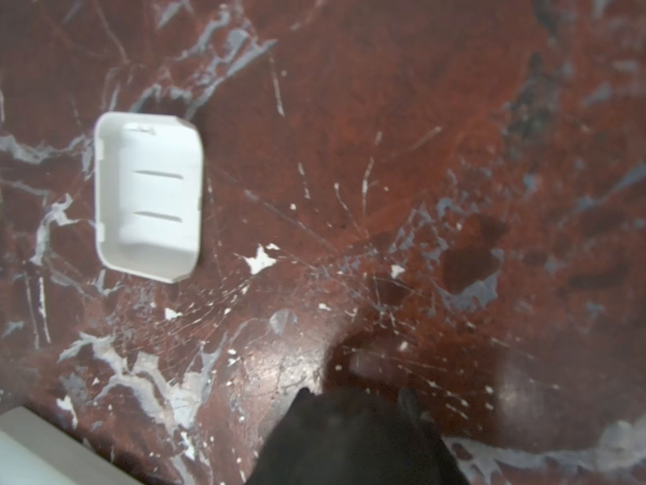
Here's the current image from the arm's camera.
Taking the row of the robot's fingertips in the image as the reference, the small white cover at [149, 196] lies above it.
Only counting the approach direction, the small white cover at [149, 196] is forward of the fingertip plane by 0.042 m.
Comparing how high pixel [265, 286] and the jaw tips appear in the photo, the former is higher.
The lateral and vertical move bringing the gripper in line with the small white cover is 0.077 m left and 0.055 m up.
